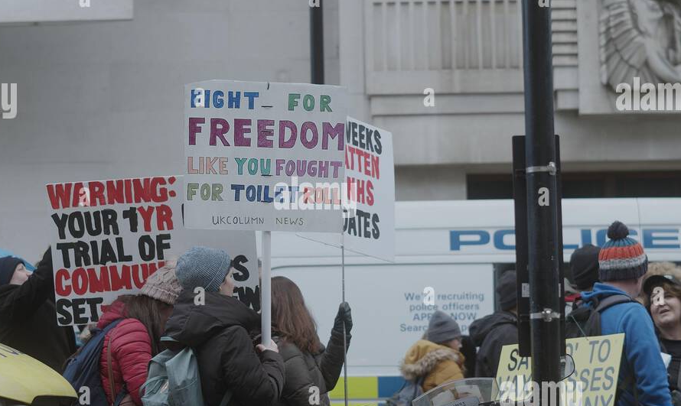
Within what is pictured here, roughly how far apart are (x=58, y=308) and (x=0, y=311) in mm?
374

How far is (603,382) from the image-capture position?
18.1ft

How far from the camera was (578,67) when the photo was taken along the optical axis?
1457cm

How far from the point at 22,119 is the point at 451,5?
564 cm

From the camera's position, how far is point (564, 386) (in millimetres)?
5629

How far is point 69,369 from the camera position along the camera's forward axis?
609cm

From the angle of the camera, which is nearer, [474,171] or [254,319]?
[254,319]

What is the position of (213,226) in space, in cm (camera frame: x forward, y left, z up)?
(615, 67, -12)

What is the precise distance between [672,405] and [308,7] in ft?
33.7

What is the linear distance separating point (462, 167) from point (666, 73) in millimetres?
2726

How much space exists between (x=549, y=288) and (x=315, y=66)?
8269 millimetres

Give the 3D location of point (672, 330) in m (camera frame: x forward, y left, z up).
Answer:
(6.45, -1.82, -0.70)

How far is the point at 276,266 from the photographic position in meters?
9.25

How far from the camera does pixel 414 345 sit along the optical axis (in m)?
7.66

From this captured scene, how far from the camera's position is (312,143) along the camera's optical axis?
6.36m

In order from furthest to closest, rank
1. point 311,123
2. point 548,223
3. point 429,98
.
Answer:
point 429,98
point 311,123
point 548,223

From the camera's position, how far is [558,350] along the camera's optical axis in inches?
209

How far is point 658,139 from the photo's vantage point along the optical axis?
48.9ft

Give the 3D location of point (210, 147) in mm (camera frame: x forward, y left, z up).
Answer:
(6211, 694, 297)

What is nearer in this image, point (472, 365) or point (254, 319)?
point (254, 319)

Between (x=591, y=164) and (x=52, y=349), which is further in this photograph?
(x=591, y=164)

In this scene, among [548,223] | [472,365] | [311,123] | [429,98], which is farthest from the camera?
[429,98]

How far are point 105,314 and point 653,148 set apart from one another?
10.3m
